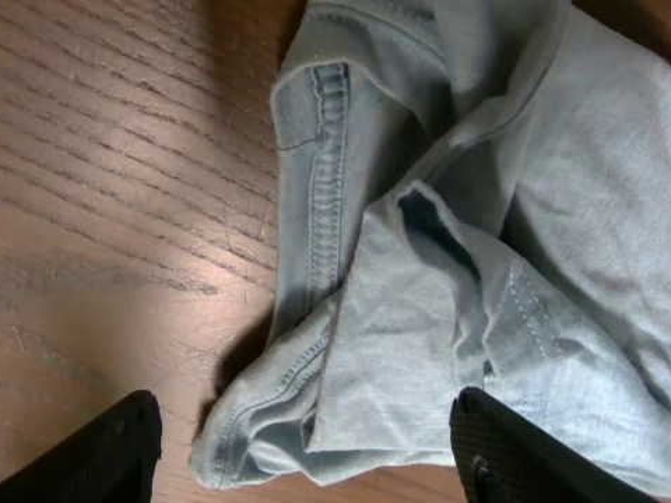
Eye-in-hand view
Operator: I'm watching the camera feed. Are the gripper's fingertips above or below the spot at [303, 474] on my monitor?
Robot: The gripper's fingertips appear above the spot at [303, 474] in the image.
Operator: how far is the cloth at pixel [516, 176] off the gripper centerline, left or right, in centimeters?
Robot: 6 centimeters right.
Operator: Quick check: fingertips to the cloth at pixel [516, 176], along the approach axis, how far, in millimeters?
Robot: Looks like 56 millimeters.
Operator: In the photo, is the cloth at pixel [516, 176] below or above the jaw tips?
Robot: The cloth at pixel [516, 176] appears above the jaw tips in the photo.
